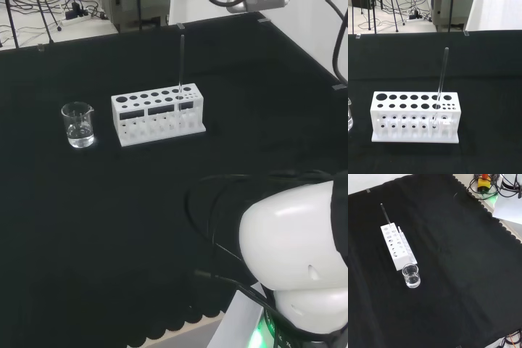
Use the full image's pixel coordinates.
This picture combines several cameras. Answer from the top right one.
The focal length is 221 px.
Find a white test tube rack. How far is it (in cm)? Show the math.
Location: (415, 116)
Edges: (370, 116), (460, 117)
Size in pixels = sqrt((460 - 370)^2 + (117 - 116)^2) = 90 px
Actual size: about 22.8 cm
Distance = focal length * actual size / size in pixels = 221 * 22.8 / 90 = 56.0 cm
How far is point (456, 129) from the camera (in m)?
0.59
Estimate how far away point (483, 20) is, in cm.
146.9
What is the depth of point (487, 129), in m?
0.62
